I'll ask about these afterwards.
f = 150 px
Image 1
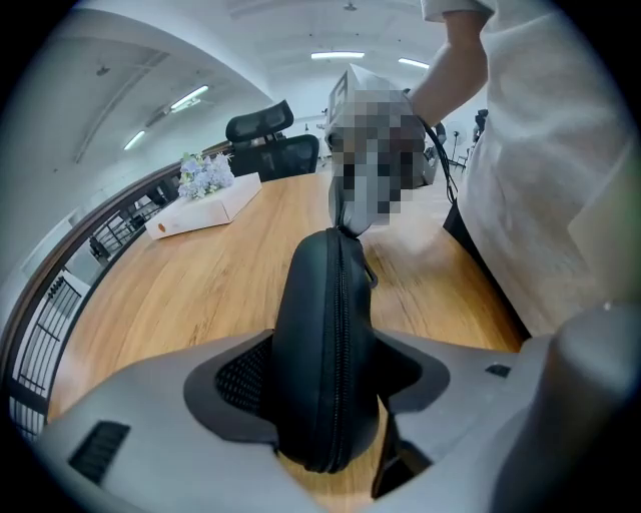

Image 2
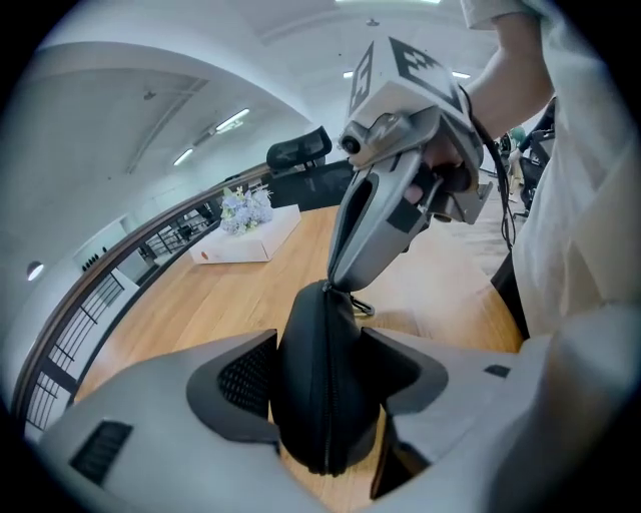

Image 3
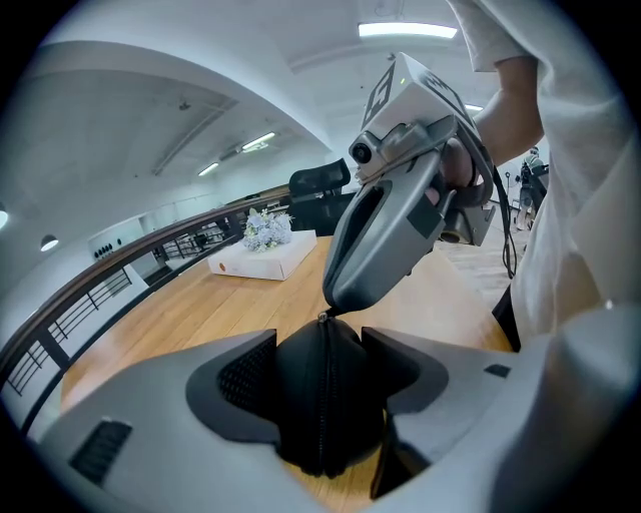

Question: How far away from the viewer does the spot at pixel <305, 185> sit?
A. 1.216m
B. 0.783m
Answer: B

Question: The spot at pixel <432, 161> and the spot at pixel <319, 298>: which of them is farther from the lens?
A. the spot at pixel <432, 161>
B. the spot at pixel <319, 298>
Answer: B

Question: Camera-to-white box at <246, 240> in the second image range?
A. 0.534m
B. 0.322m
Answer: B

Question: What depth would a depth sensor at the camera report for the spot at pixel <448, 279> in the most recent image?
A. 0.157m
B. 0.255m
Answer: B

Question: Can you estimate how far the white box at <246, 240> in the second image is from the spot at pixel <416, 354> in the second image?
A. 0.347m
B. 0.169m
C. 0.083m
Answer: A

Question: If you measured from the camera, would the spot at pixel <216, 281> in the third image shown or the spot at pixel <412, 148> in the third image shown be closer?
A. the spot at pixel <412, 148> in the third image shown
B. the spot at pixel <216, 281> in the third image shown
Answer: A

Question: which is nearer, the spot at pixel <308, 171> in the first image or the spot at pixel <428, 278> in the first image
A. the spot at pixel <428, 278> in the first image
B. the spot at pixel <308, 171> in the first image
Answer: A

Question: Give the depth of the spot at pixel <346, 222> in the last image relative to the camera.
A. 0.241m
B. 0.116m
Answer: B

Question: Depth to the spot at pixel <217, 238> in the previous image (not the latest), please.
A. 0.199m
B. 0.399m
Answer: B

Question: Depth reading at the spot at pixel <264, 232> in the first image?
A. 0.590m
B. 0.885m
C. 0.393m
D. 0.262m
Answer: D

